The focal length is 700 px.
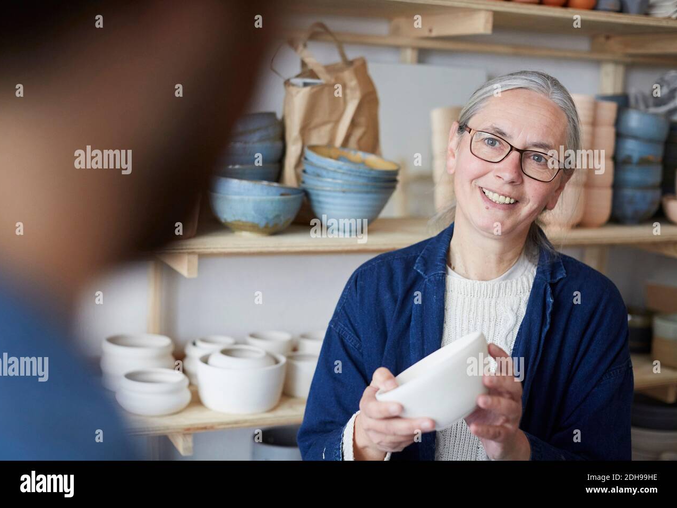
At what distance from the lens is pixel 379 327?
2.28 ft

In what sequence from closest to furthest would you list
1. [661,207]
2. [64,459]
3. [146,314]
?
1. [64,459]
2. [146,314]
3. [661,207]

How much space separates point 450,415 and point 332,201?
1.84 feet

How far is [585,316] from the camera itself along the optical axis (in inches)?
27.6

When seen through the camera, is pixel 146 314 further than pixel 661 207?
No

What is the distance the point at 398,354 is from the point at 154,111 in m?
0.49

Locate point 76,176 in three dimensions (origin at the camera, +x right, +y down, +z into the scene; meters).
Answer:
(-0.08, -0.02, 0.21)

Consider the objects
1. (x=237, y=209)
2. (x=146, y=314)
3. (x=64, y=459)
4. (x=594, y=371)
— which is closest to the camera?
(x=64, y=459)

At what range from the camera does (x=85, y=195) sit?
8.4 inches

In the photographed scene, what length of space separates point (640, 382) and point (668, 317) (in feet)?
0.54

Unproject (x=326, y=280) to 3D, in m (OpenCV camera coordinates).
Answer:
(-0.02, 0.05, 1.28)

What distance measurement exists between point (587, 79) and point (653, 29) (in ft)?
0.54

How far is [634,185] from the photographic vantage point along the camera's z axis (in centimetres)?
127

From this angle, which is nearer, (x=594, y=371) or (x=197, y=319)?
(x=594, y=371)

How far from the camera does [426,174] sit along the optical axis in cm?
121

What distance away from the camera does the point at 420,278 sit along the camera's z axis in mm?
711

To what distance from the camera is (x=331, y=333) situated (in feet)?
2.30

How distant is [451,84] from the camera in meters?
1.24

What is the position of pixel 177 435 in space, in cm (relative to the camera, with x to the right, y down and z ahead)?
(-23, 26, 101)

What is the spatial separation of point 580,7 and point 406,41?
0.93 feet

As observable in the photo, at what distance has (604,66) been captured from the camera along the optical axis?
1433 mm

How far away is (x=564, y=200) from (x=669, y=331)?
0.53 metres
